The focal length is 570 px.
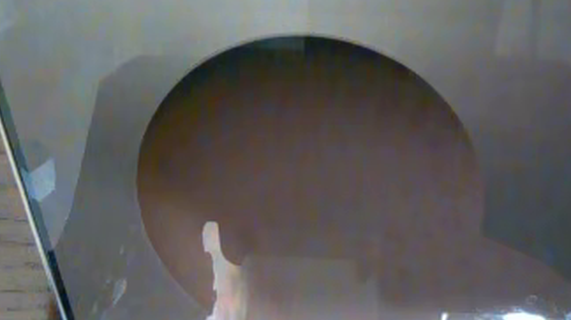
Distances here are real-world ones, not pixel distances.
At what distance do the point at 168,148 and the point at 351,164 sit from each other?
0.99 inches

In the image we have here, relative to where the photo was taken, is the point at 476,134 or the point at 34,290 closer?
the point at 476,134

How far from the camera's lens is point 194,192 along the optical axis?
0.273 feet

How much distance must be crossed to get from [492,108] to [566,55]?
1.1 cm

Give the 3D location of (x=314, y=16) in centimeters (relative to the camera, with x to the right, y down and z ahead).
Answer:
(0.4, -1.8, 7.1)

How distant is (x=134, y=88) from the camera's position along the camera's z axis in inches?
3.07

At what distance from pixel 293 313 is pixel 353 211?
0.020 m

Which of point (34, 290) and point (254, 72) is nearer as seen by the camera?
point (254, 72)

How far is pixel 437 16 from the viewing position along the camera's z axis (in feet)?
0.224

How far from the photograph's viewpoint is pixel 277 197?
8.2 centimetres

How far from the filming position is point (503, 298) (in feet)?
0.277

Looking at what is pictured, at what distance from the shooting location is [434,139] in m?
0.075

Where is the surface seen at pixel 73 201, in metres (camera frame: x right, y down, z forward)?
(-0.030, 0.006, 0.086)

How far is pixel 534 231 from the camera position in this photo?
0.258 feet

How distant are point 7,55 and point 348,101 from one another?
0.144ft

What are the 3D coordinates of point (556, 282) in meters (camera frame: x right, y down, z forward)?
(0.041, 0.019, 0.082)

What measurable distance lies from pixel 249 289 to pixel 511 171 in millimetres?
43

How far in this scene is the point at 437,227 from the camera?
81 mm

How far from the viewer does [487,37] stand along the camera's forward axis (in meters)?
0.069

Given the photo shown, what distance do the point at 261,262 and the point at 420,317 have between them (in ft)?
0.085
